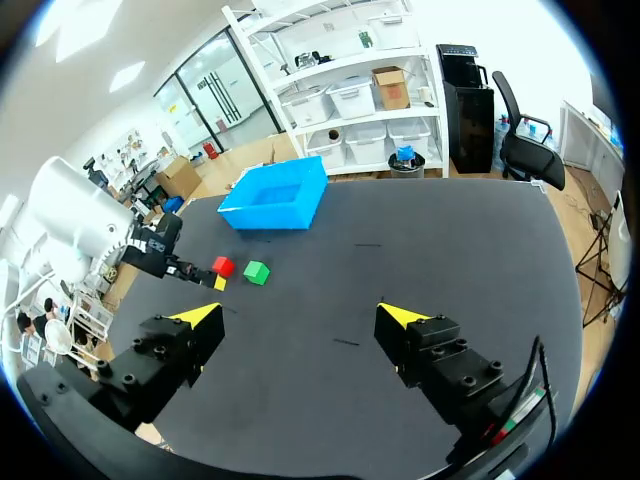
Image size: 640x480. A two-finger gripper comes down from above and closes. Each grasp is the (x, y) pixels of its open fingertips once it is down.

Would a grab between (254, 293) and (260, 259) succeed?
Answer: Yes

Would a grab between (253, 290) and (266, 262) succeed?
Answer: Yes

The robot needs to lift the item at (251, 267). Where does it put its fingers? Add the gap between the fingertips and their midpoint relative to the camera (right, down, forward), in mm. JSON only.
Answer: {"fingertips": [[251, 288], [265, 263]], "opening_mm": 55, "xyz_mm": [-91, 76, 375]}

